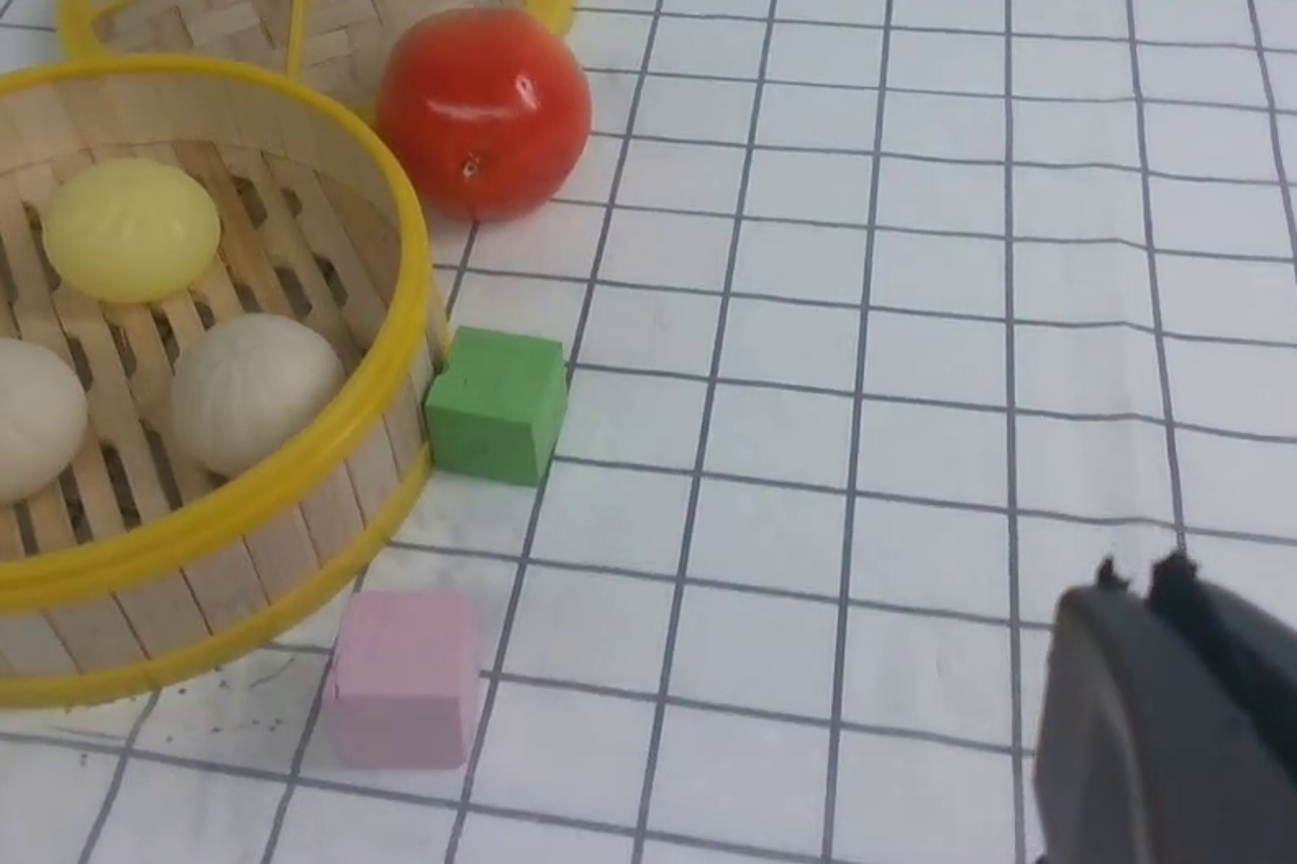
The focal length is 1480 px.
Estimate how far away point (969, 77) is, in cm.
59.1
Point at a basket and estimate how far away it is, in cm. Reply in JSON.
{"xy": [74, 599], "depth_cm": 39.3}
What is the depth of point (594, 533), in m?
0.458
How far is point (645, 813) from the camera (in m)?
0.397
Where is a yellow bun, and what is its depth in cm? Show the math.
Position in the image: (133, 225)
Opposite edges: (43, 231), (218, 231)
Size in pixels = 218 − 43 = 175 px
Physical size ≈ 5.5 cm
Distance = focal length × physical size / size in pixels = 1480 × 5.5 / 175 = 46.5 cm
